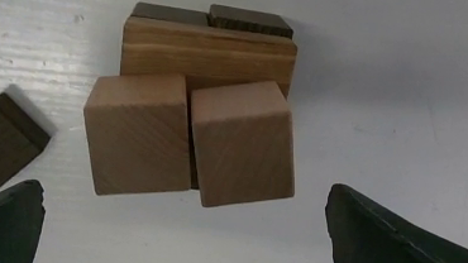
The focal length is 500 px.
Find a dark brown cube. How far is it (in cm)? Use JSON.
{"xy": [1, 142], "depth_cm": 21.1}
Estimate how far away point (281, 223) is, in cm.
24.9
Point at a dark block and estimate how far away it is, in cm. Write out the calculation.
Pixel: (225, 17)
Edges: (209, 15), (290, 27)
Apparent size = √((290 − 209)² + (27 − 15)²) = 82 px
Actual size ≈ 3.1 cm
Distance = focal length × actual size ÷ apparent size = 500 × 3.1 ÷ 82 = 18.9 cm
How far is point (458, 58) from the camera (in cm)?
21.7
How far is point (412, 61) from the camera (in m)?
0.22
